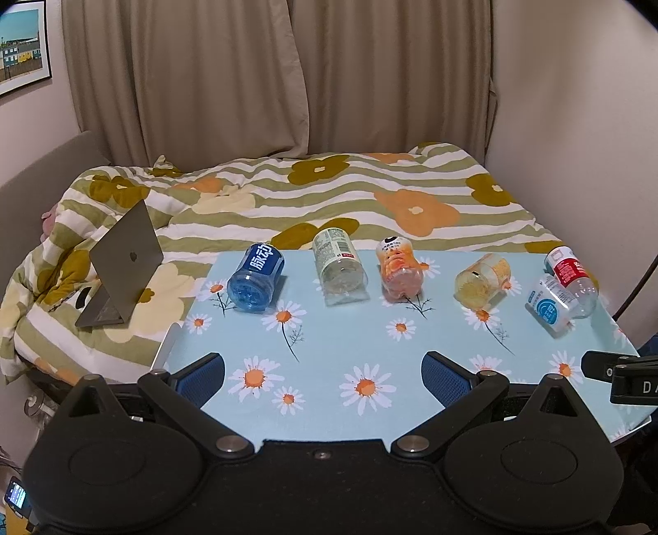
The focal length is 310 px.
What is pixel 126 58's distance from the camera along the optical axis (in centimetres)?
98.9

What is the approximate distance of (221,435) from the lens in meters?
0.06

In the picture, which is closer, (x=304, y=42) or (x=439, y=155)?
(x=304, y=42)

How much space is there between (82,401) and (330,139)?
1.60m

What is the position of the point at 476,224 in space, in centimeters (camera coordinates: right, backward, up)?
(49.1, -88.1, 19.5)

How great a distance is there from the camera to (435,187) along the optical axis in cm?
109.1

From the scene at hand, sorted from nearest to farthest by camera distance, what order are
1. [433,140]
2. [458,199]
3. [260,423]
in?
[260,423]
[458,199]
[433,140]

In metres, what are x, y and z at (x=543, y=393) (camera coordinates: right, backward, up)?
(0.070, -0.074, -0.034)

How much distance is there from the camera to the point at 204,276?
2.586 feet

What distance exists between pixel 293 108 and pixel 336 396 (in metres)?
1.28

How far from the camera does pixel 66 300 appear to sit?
725mm

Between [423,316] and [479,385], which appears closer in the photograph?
[479,385]

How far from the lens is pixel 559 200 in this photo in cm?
88.0

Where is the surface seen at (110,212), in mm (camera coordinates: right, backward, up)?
(-781, -918, 270)

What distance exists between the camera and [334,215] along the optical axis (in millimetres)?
925

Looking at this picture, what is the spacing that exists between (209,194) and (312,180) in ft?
1.33

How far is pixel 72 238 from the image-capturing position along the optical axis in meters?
0.78

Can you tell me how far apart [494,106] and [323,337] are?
4.824ft

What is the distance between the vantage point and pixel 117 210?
93.2cm

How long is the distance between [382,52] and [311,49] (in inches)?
13.14

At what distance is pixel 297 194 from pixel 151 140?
1.00m

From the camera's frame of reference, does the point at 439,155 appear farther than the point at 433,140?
No

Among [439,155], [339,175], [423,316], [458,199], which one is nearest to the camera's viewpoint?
[423,316]
